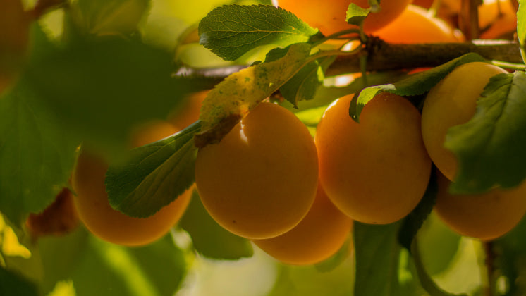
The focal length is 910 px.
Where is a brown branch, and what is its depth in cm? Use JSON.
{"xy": [453, 51], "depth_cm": 26.6}
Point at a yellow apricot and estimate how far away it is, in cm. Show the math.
Position in the image: (259, 173)
Opposite edges: (229, 230), (292, 114)
Span in the image = √((292 - 229)² + (230 - 114)²) = 132 px
True span ≈ 3.6 cm
Depth = focal length × true span / span in the image = 910 × 3.6 / 132 = 24.8 cm
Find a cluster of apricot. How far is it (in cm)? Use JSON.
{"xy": [390, 128], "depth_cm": 24.9}
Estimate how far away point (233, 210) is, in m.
0.24
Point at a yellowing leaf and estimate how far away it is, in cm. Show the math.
Position in the image: (251, 85)
Opposite edges: (200, 119), (310, 47)
Span in the image = √((310 - 200)² + (119 - 47)²) = 131 px
True span ≈ 3.5 cm
Depth = focal length × true span / span in the image = 910 × 3.5 / 131 = 24.3 cm
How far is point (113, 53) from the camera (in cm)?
13.9
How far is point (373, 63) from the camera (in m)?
0.27
